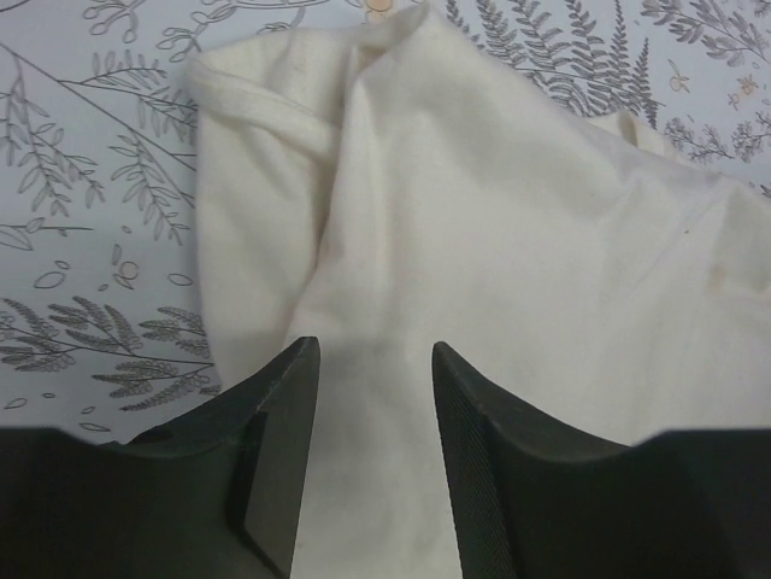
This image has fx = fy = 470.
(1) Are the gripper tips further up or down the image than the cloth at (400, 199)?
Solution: down
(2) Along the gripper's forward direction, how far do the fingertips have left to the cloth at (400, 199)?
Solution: 5.1 centimetres
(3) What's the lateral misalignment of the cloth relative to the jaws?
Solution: right by 1.0 centimetres
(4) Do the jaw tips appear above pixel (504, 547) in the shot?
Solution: yes
